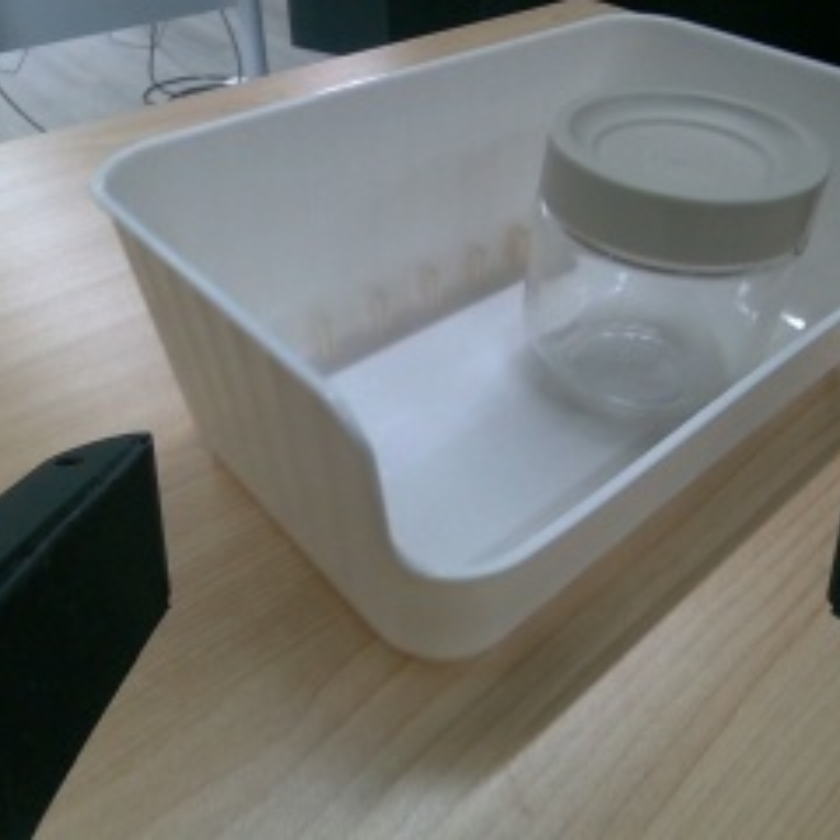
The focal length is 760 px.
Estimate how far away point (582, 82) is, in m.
0.301
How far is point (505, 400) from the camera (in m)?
0.266
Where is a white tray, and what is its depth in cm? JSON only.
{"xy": [316, 218], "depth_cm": 24.7}
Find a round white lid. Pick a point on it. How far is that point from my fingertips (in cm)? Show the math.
Where the fingertips would meet: at (499, 471), depth ≈ 11.4 cm
Round white lid: at (684, 173), depth ≈ 20.5 cm
Forward = object depth - fingertip depth = 20.5 - 11.4 = 9.1 cm
Right of the fingertips ≈ 5.8 cm
Down from the fingertips ≈ -7.4 cm
Straight-line distance = √(forward² + right² + down²) = √(9.1² + 5.8² + (-7.4)²) = 13.1 cm
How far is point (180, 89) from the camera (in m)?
2.070
